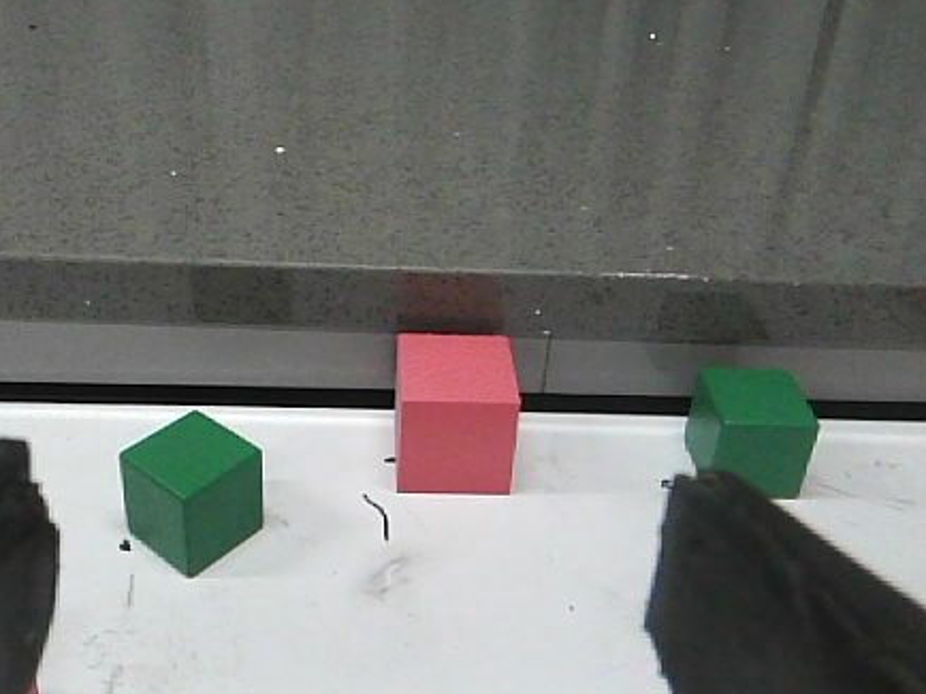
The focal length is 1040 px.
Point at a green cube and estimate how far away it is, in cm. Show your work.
Pixel: (190, 475)
Edges: (132, 532), (253, 445)
Size in the image = √((253 − 132)² + (532 − 445)²) = 149 px
True size ≈ 7.2 cm
Depth = focal length × true size ÷ size in the image = 1040 × 7.2 ÷ 149 = 50.3 cm
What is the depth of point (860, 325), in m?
0.568
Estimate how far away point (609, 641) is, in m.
0.462
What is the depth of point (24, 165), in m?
0.644
